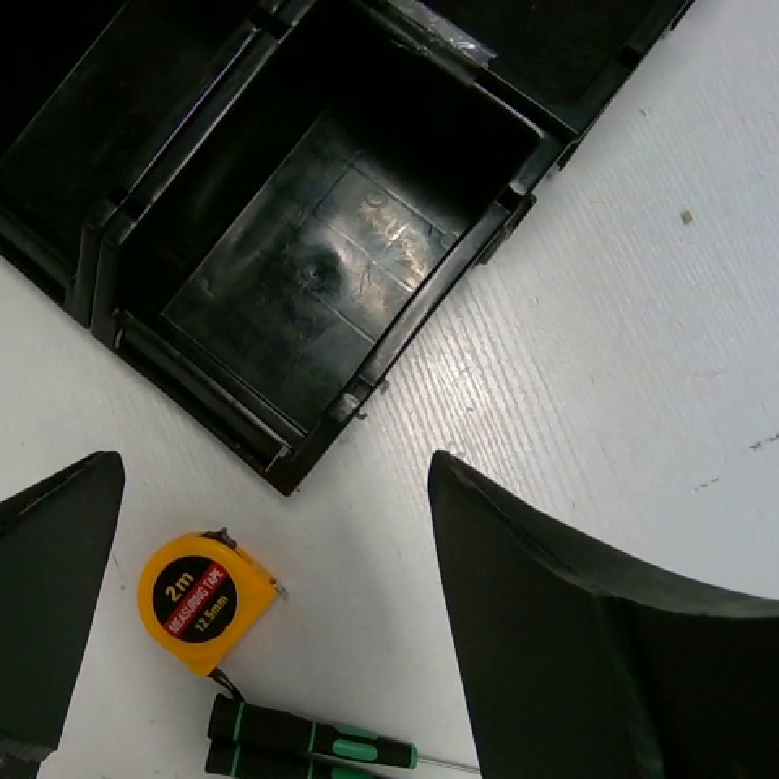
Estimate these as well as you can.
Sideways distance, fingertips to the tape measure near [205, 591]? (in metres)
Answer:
Left 0.038m
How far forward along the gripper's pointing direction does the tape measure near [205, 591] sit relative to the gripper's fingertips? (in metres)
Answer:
0.034m
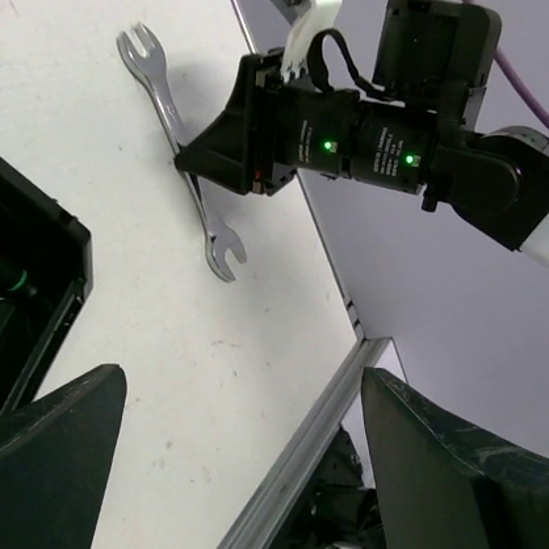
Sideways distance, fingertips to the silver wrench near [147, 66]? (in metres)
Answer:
Left 0.090m
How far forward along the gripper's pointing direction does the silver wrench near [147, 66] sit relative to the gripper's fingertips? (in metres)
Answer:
0.352m
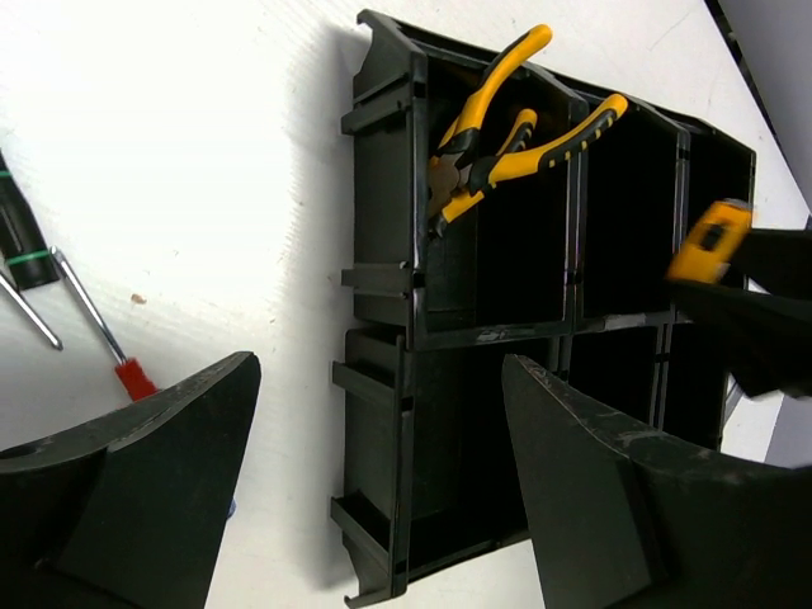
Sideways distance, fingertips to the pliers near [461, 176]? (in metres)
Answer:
Right 0.041m
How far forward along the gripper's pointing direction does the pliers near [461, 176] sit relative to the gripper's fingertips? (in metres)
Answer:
0.159m
